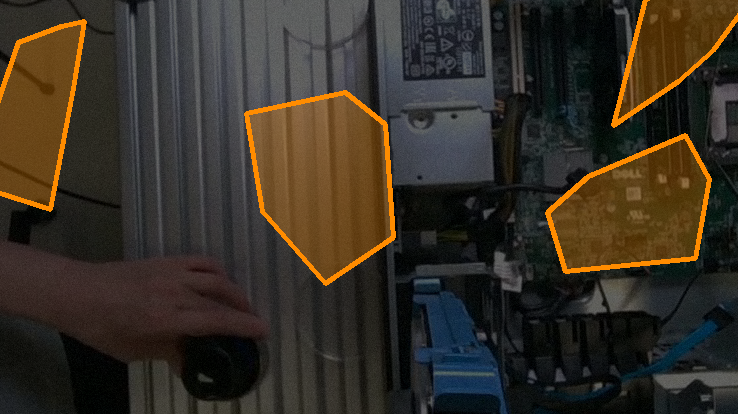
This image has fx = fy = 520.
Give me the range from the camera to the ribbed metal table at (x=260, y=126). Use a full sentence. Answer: From where the picture was taken, the ribbed metal table at (x=260, y=126) is about 492 mm away.
